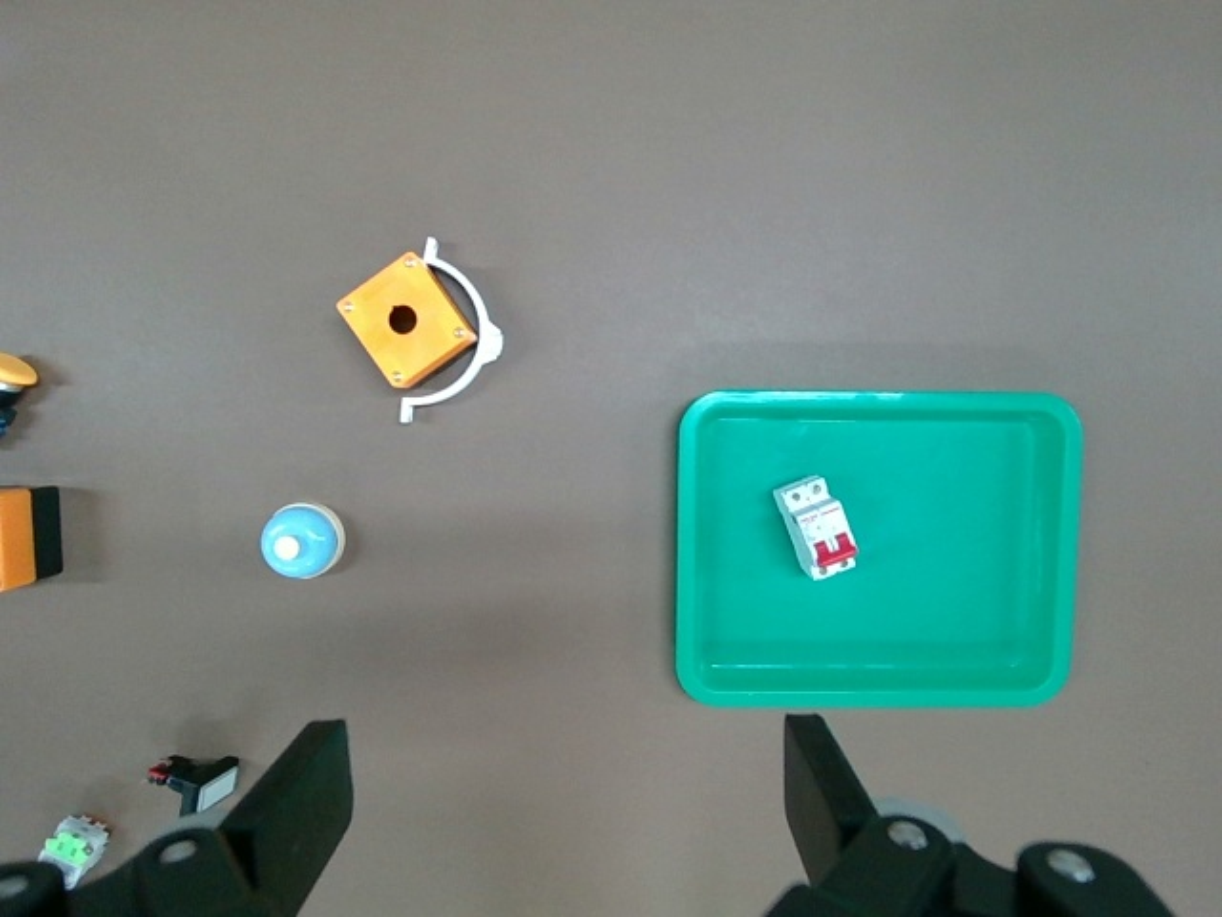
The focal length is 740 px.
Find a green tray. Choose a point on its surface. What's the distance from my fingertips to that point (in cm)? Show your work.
Where the fingertips would meet: pixel (566, 730), depth ≈ 16.4 cm
Green tray: pixel (957, 486), depth ≈ 62.8 cm
Forward = object depth - fingertip depth = 62.8 - 16.4 = 46.4 cm
Right of the fingertips ≈ 30.2 cm
Down from the fingertips ≈ -3.9 cm
Straight-line distance = √(forward² + right² + down²) = √(46.4² + 30.2² + (-3.9)²) = 55.5 cm
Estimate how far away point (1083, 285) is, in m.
0.618
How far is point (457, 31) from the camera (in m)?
0.598
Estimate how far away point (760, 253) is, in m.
0.614
